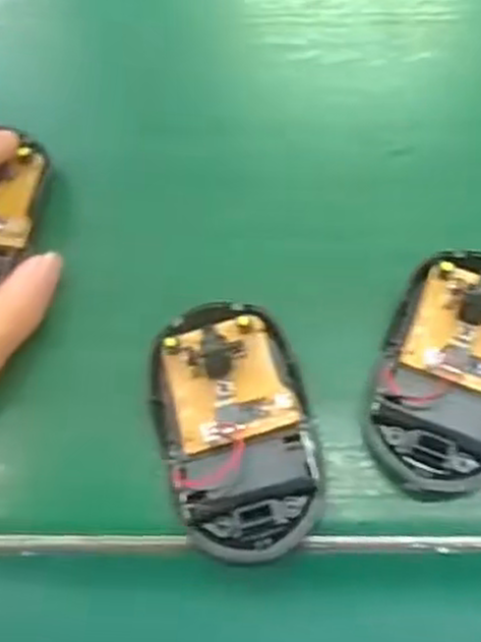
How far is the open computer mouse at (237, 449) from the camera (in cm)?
29.4
